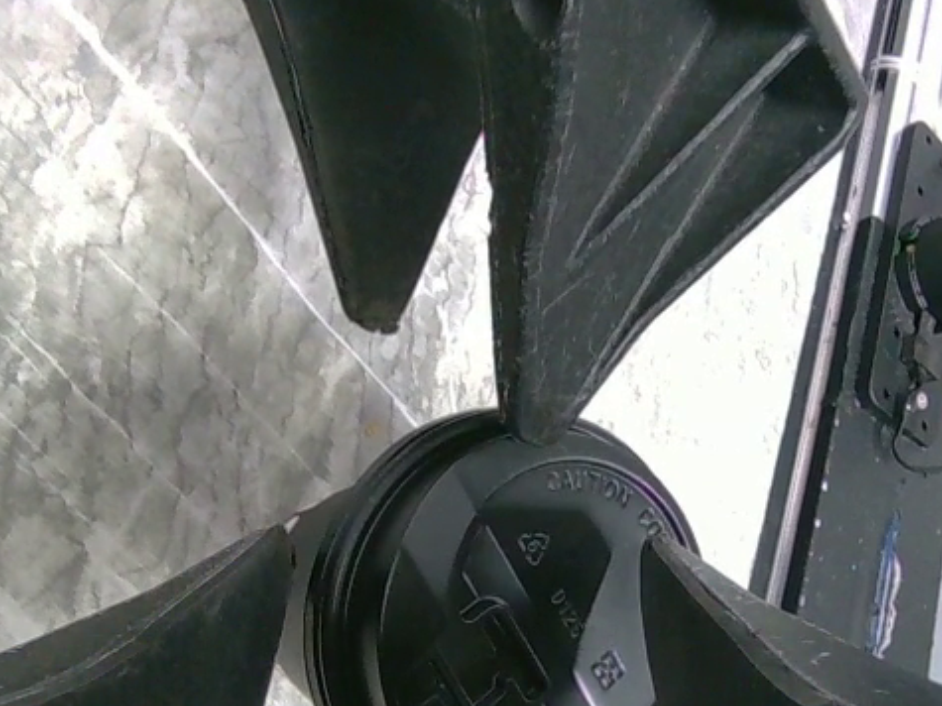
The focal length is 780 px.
Operator: lateral delta fingertips to the black lid at (480, 673)
I need it in cm.
Robot: right: 0.4 cm
Operator: What is the depth value of the black lid at (480, 673)? I need it in cm.
Robot: 14.4 cm
